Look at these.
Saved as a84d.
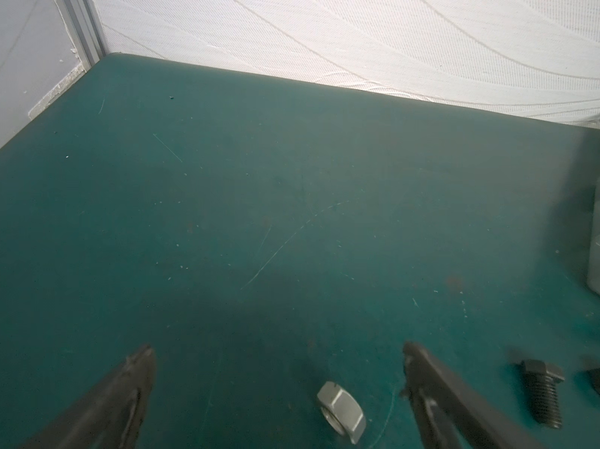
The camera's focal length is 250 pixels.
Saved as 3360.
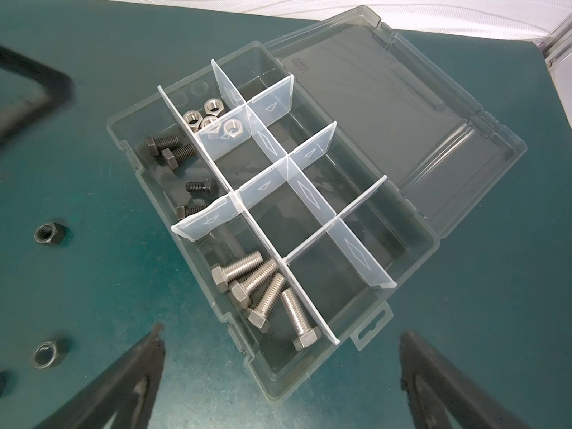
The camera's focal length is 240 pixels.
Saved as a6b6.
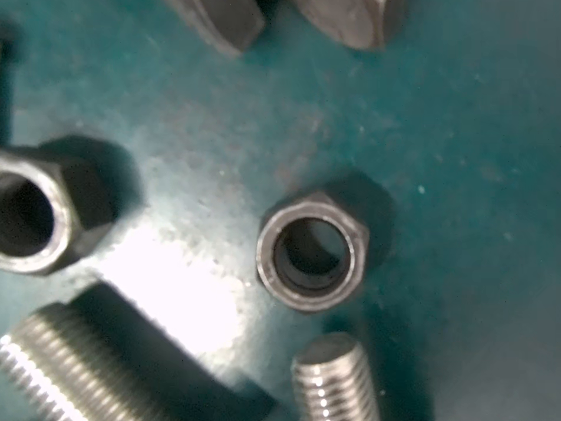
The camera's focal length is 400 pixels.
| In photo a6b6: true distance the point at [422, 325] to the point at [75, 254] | 7.4 centimetres |
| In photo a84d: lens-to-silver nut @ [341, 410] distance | 13.0 centimetres |
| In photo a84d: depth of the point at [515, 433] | 6.7 centimetres |
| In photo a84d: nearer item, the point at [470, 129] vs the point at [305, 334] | the point at [305, 334] |
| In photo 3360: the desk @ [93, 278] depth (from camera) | 24.5 centimetres |
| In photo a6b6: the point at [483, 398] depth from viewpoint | 8.7 centimetres |
